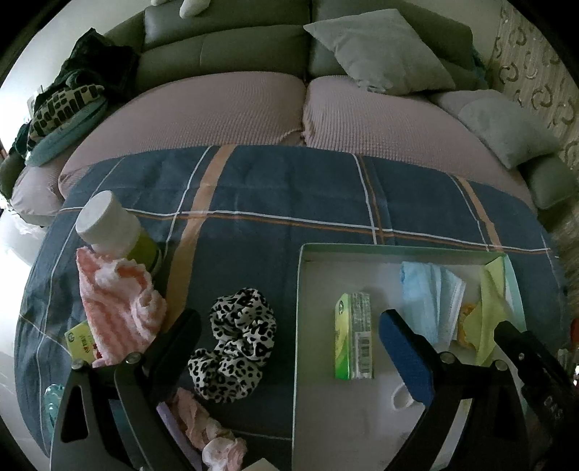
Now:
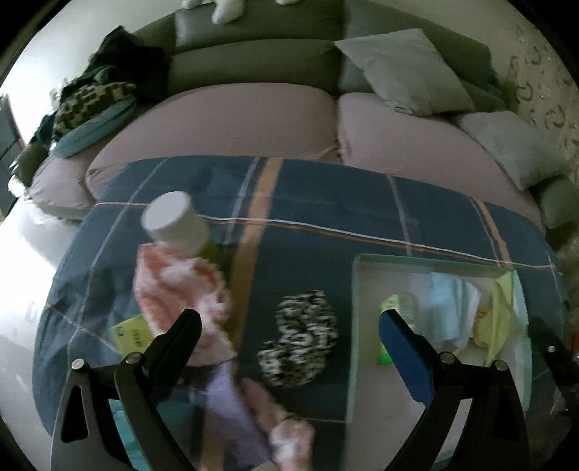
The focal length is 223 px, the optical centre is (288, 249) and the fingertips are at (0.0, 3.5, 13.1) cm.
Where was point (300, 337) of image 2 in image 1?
[232, 344]
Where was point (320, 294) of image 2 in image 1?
[255, 294]
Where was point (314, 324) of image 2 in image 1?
[248, 330]
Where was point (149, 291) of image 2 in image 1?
[89, 296]
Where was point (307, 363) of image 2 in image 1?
[238, 376]
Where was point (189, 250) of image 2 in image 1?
[116, 251]
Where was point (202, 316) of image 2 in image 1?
[137, 321]
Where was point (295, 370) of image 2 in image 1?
[227, 382]
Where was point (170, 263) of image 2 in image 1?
[100, 266]
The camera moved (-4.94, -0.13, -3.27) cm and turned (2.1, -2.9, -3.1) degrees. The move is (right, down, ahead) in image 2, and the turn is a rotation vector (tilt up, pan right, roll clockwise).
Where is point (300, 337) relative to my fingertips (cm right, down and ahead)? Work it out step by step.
In image 1: (232, 344)
Lens distortion: too large to triangulate
Depth by eye ~ 18.8 cm
Right of the camera ~ 1.1 cm
Down from the camera ~ 7.8 cm
Offset = (right, down, depth) - fingertips = (1.1, 7.8, 18.8) - (0.0, 3.5, 13.1) = (1.1, 4.3, 5.7) cm
If I closed now, would that point be between the fingertips? no
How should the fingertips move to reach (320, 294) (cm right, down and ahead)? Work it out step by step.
In image 1: (255, 294)
Lens distortion: small
Corrected for the turn = (255, 294) rotated by (-2.1, 2.9, 3.1) degrees = (264, 301)
Shift in x = 264 - 320 = -56 px
Pixels from centre = 264 - 288 = -24 px
Depth = (focal length * move right - pixels from centre * move ahead) / shift = (223 * (-4.94) - (-24) * (-3.27)) / (-56) = (-1101.62 - 78.48) / (-56) = -1180.1 / (-56) = 21.1 cm
Right of the camera = (x - centre x) * depth / focal length = (320 - 288) * 21.1 / 223 = 3.0 cm
Down from the camera = (y - centre y) * depth / focal length = (294 - 249) * 21.1 / 223 = 4.3 cm
Offset = (right, down, depth) - fingertips = (3.0, 4.3, 21.1) - (0.0, 3.5, 13.1) = (3.0, 0.8, 8.0) cm
If I closed now, would that point be between the fingertips? no
